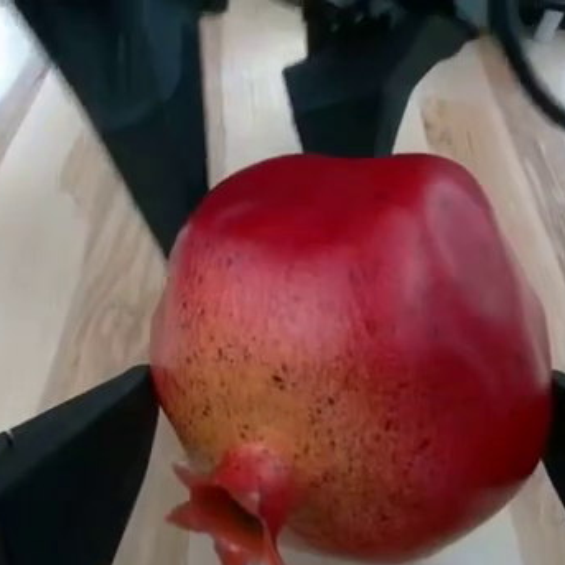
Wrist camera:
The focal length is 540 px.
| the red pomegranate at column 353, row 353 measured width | 6.9 centimeters |
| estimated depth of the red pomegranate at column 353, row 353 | 7.8 centimeters |
